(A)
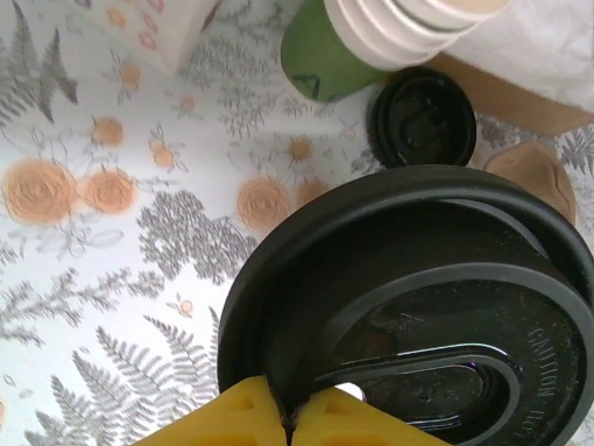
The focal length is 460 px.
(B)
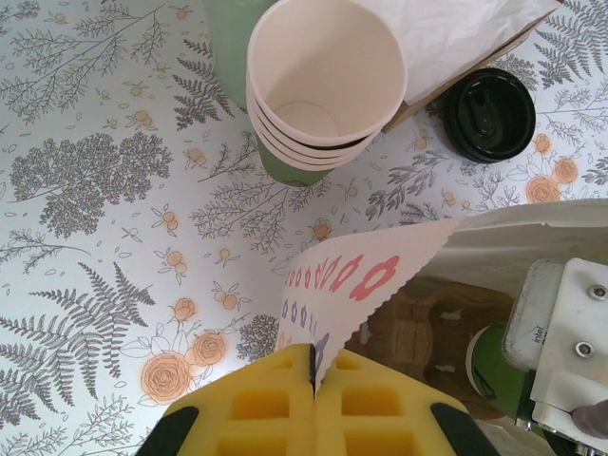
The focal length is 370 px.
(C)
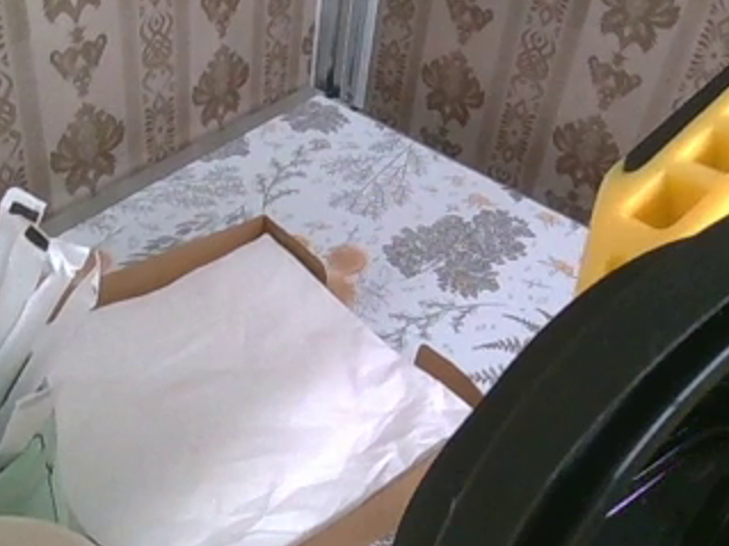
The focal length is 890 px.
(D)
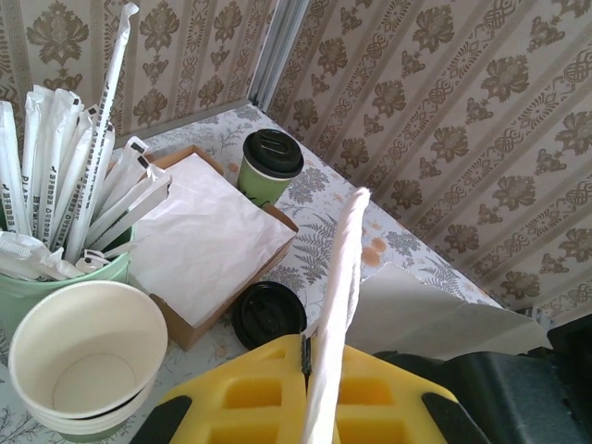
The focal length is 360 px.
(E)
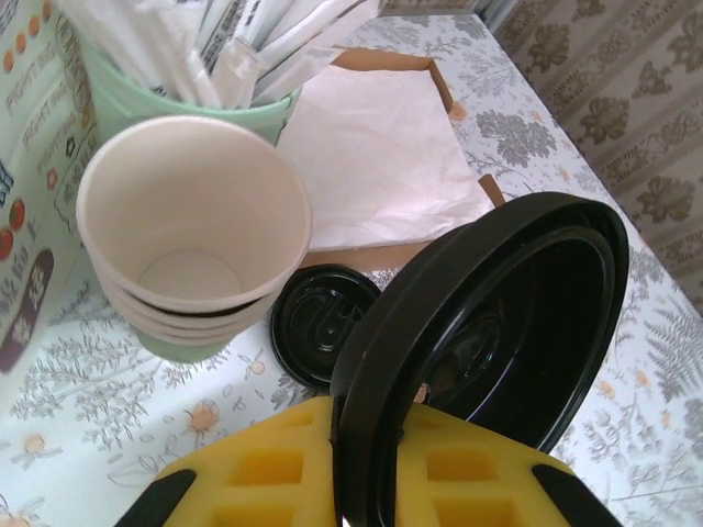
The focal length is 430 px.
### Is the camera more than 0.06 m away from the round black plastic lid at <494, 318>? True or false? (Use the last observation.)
true

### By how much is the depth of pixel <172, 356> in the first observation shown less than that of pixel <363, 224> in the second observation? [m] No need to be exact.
0.06

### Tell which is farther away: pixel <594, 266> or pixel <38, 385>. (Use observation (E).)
pixel <38, 385>

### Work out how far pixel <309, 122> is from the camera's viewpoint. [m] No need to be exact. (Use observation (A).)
0.36

